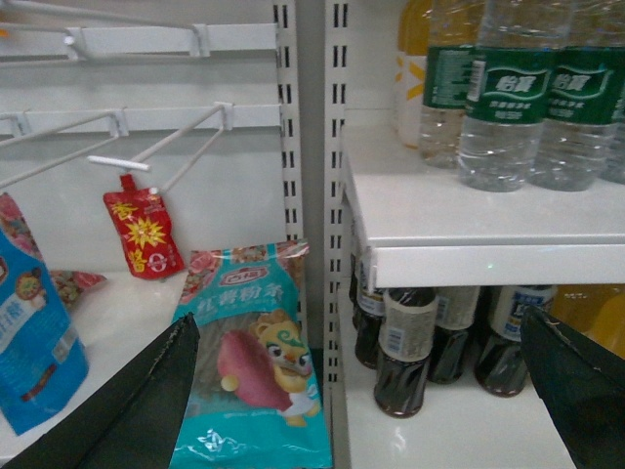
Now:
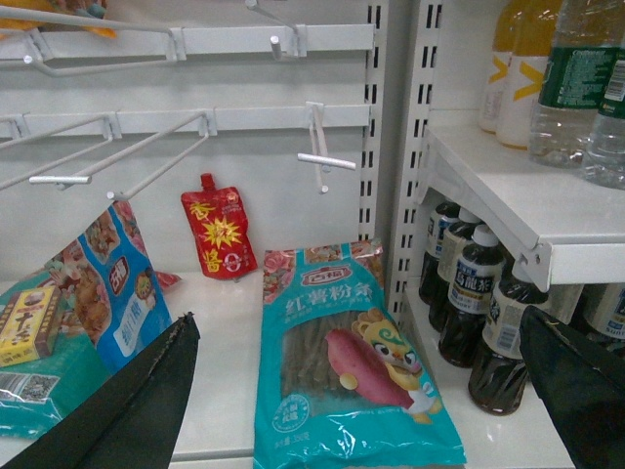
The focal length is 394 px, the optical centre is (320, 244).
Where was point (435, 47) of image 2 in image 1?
[344, 46]
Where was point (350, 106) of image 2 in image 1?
[260, 106]
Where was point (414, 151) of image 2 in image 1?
[334, 152]
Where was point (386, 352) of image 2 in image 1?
[278, 353]
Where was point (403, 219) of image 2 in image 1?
[330, 219]
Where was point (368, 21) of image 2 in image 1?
[274, 21]
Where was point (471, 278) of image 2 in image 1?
hidden
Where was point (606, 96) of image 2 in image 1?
[468, 96]
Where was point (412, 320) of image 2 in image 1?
[339, 322]
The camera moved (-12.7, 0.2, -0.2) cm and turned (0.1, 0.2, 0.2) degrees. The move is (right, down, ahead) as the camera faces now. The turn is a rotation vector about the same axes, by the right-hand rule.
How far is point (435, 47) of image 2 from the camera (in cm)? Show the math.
Same point in image 1: (344, 46)
Lens distortion: small
Corrected for the turn = (344, 46) rotated by (-0.1, -0.2, -0.2) degrees = (342, 47)
Shift in x = 342 - 435 = -93 px
Pixels from centre = 342 - 320 = 22 px
Depth = (focal length · move right - pixels from centre · move ahead) / shift = (394 · (-12.7) - 22 · (-0.2)) / (-93) = (-5003.8 - (-4.4)) / (-93) = -4999.4 / (-93) = 53.8 cm
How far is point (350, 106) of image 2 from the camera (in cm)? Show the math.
Same point in image 1: (260, 106)
Lens distortion: small
Corrected for the turn = (260, 106) rotated by (-0.1, -0.2, -0.2) degrees = (258, 107)
Shift in x = 258 - 350 = -92 px
Pixels from centre = 258 - 320 = -62 px
Depth = (focal length · move right - pixels from centre · move ahead) / shift = (394 · (-12.7) - (-62) · (-0.2)) / (-92) = (-5003.8 - 12.4) / (-92) = -5016.2 / (-92) = 54.5 cm
